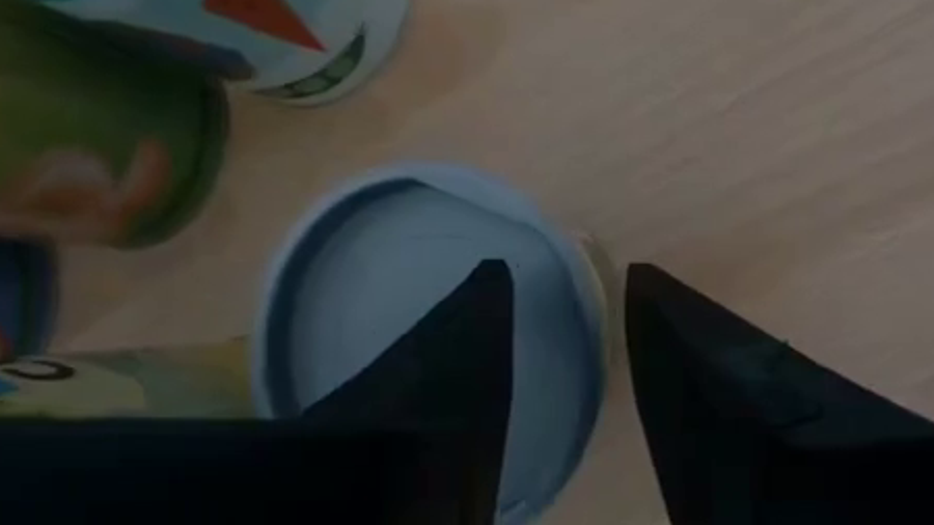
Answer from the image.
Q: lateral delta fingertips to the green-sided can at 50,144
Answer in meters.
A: 0.115 m to the left.
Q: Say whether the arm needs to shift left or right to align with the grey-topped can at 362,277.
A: Left.
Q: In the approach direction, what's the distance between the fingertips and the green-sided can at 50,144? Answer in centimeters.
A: 4.5 cm.
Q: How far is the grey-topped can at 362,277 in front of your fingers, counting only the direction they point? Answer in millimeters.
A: 15 mm.
